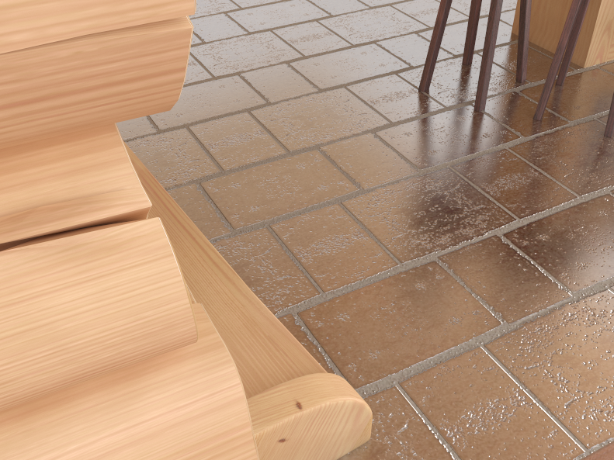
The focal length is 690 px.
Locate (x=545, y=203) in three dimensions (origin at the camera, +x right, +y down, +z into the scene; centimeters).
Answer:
(89, -10, 259)

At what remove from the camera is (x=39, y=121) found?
58 centimetres

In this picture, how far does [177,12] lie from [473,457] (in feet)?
4.95

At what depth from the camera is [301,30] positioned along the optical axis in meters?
3.93

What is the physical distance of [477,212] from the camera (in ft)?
8.37

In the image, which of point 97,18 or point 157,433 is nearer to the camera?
point 97,18

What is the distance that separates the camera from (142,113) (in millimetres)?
666

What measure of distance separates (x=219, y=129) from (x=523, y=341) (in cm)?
162

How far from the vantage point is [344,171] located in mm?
2771

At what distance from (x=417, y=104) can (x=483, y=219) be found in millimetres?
902

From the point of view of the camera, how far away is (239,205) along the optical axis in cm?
259

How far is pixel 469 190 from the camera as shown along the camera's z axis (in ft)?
8.74

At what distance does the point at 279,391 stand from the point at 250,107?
6.21 feet

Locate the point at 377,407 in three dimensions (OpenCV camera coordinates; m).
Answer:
(0.19, 0.48, 1.86)

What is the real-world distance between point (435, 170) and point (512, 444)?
1.28 meters

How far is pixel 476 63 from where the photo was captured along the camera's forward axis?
140 inches

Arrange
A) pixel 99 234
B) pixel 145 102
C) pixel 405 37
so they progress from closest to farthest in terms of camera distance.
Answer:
pixel 145 102 → pixel 99 234 → pixel 405 37

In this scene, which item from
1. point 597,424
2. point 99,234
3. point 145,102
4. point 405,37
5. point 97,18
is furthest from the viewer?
point 405,37

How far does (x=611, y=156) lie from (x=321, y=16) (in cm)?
196

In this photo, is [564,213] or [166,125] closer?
[564,213]

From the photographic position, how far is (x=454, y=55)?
3651 mm

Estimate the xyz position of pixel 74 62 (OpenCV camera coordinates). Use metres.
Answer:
(-0.18, -0.13, 0.53)

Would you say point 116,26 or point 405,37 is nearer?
point 116,26
